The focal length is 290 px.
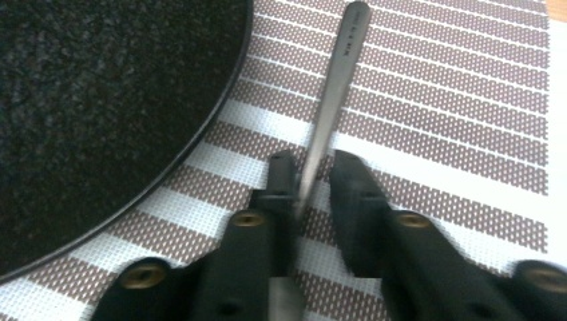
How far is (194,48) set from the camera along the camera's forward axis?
0.12 meters

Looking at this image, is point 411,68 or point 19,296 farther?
point 411,68

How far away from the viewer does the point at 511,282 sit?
0.187 ft

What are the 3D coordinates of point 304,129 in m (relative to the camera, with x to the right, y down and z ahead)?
(0.009, -0.013, 0.121)

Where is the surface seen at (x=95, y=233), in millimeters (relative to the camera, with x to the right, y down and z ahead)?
(-54, 21, 83)

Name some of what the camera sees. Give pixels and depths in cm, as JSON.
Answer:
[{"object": "metal utensil", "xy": [332, 100], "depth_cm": 11.4}]

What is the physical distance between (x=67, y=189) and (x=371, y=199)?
0.10 meters

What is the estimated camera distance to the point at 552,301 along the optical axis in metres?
0.05

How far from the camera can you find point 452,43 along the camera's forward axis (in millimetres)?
140

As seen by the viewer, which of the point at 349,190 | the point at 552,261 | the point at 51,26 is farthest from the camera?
the point at 51,26

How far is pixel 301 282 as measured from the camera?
100mm

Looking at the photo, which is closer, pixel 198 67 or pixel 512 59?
pixel 198 67

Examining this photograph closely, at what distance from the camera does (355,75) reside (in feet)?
0.43

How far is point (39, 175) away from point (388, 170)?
0.13m

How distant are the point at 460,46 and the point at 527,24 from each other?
1.57 inches

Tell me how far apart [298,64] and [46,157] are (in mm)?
107

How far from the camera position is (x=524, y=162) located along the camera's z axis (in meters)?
0.12

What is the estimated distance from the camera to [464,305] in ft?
0.15
